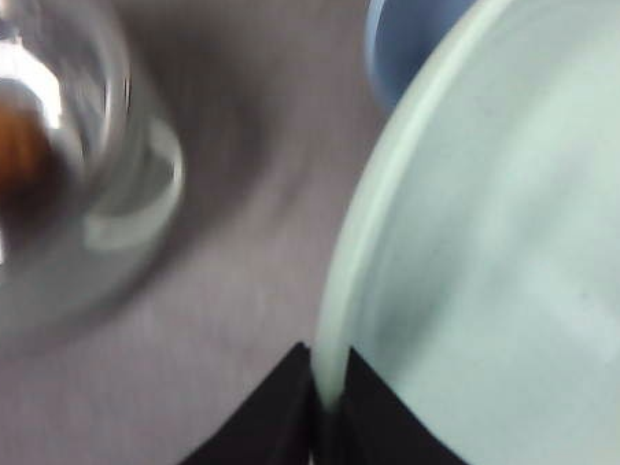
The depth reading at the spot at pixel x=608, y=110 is 161 mm.
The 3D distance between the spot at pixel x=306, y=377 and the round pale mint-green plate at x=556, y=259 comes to 90 mm.
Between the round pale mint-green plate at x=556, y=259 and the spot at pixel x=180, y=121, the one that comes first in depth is the round pale mint-green plate at x=556, y=259.
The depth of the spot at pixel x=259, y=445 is 85 mm.
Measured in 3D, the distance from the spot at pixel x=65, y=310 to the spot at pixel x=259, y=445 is 322 mm.
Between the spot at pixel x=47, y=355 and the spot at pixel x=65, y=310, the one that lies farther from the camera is the spot at pixel x=47, y=355.
